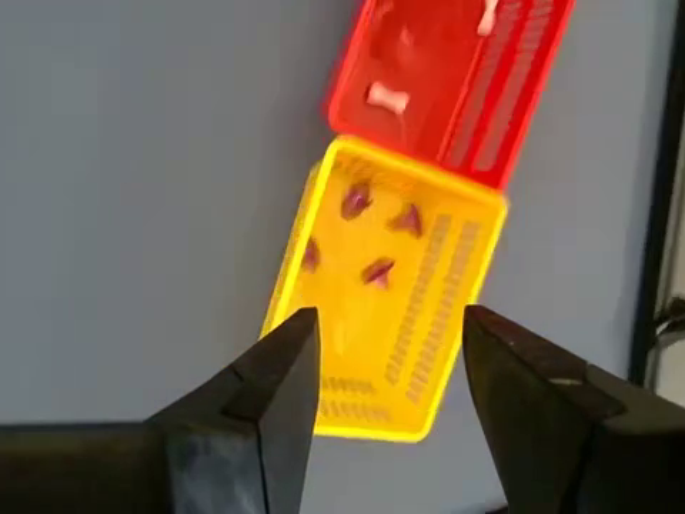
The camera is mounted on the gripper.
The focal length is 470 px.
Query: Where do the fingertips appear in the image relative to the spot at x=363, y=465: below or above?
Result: The fingertips appear above the spot at x=363, y=465 in the image.
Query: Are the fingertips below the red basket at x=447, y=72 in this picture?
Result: Yes.
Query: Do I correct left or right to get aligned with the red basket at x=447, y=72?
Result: Right, that's it.
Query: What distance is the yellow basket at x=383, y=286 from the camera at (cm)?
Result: Approximately 30.8 cm.
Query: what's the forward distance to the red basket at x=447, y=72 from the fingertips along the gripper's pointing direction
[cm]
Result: Something like 22.4 cm.
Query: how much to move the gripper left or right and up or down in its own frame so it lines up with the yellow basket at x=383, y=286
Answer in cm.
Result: It's 1.3 cm right and 7.2 cm down in the gripper's frame.
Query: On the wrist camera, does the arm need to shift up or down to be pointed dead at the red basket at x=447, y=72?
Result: Up, in its own frame.
